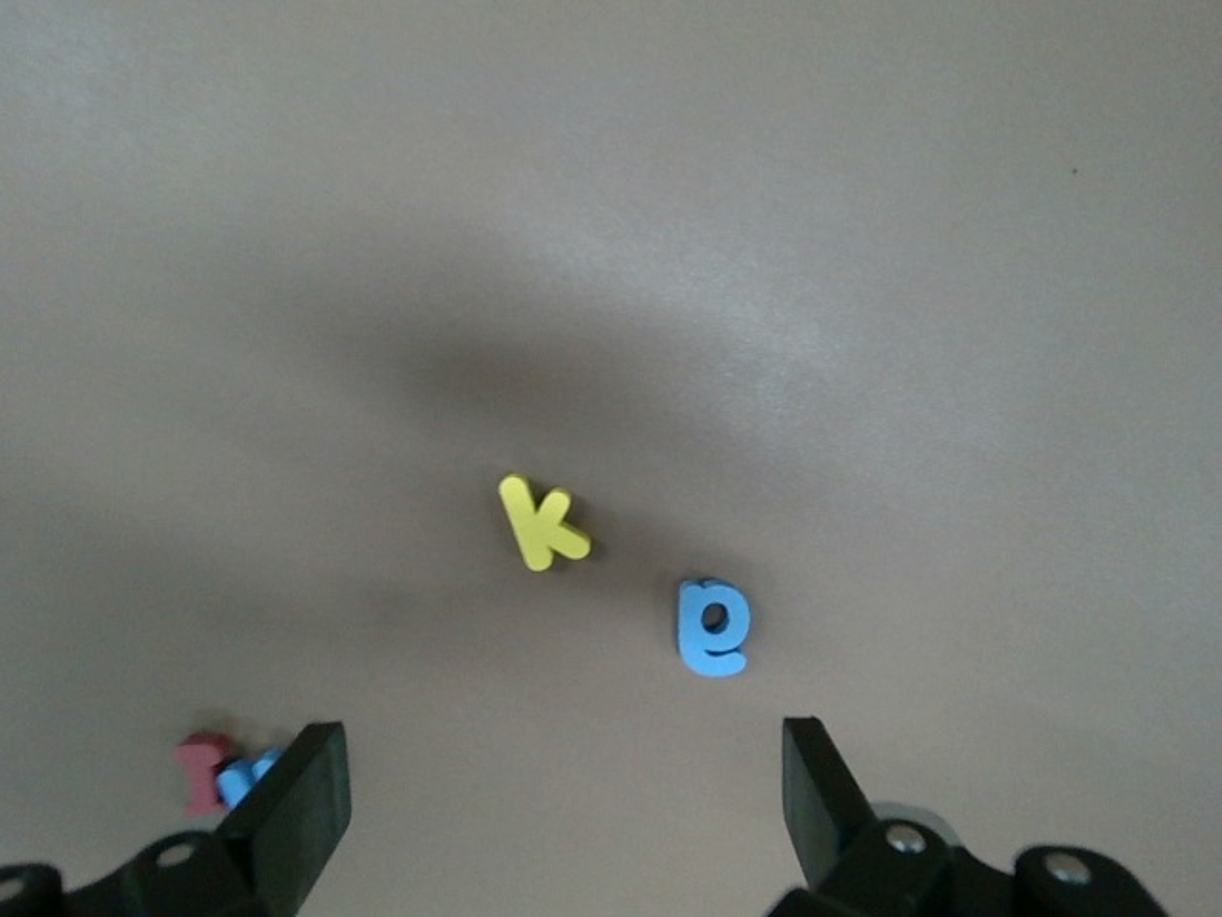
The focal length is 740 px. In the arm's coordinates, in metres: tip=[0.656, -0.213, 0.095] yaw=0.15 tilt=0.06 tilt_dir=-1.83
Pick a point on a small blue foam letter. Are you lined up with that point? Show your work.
Small blue foam letter: pixel (711, 654)
Where the gripper would land: (587, 585)
Gap right in the picture: about 0.043 m
Gap up in the picture: about -0.024 m
Picture right, in the arm's axes = (cos(yaw), sin(yaw)) = (cos(0.15), sin(0.15)) = (0.989, 0.149)
Picture up, in the arm's axes = (-sin(yaw), cos(yaw)) = (-0.149, 0.989)
Move = gap right * picture right + gap up * picture up = 0.043 * (0.989, 0.149) + (-0.024) * (-0.149, 0.989) = (0.046, -0.017) m
New position = tip + move = (0.656, -0.213) + (0.046, -0.017) = (0.702, -0.230) m
Distance to move = sqrt(0.046^2 + (-0.017)^2) = 0.049 m
Lined up (within 0.02 m)? 0.049 >= 0.02, so no
